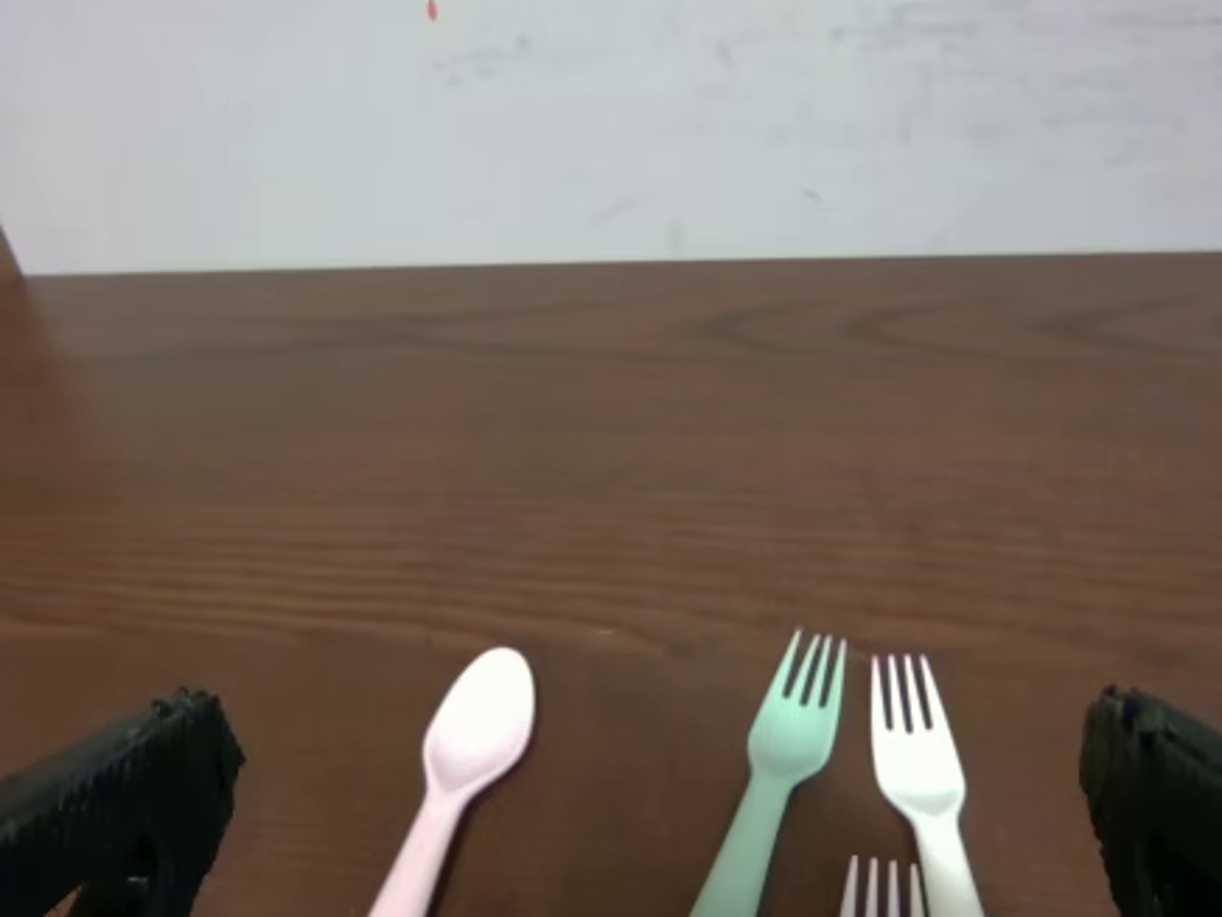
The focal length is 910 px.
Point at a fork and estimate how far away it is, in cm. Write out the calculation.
Position in the image: (917, 769)
Opposite edges: (889, 800), (962, 779)
Size in pixels = √((962 - 889)² + (800 - 779)²) = 76 px
Actual size ≈ 2.3 cm
Depth = focal length · actual size / size in pixels = 910 · 2.3 / 76 = 27.5 cm
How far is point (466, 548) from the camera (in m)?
0.380
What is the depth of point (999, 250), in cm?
58.4
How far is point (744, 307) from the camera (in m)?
0.552
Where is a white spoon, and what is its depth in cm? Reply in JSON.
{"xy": [477, 738], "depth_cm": 29.1}
